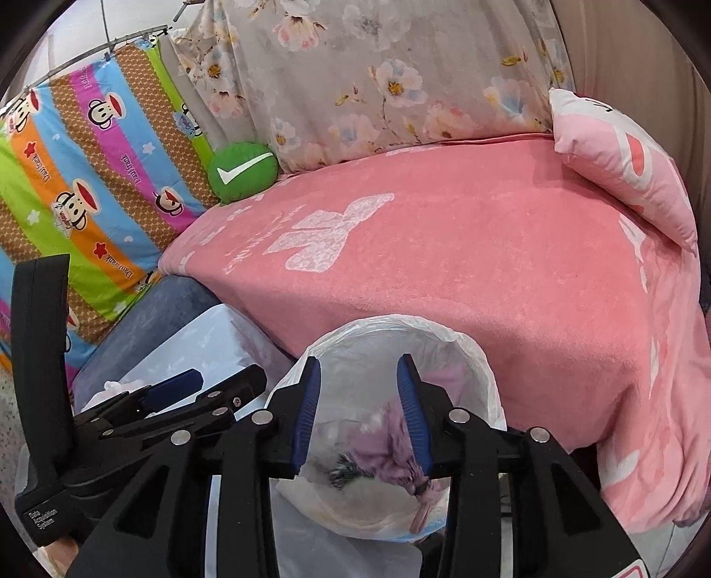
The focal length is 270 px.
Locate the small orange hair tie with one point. I can't see the small orange hair tie here.
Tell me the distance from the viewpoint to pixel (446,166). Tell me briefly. The depth of pixel (446,166) is 58.6 cm.
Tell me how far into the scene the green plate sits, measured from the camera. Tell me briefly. This photo doesn't show any green plate.
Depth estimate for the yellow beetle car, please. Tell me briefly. This photo doesn't show any yellow beetle car.
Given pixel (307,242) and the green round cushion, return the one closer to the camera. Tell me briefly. Of pixel (307,242) and the green round cushion, the lower depth value goes to pixel (307,242).
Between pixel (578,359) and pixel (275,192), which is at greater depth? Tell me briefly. Depth comparison of pixel (578,359) and pixel (275,192): the farther is pixel (275,192).
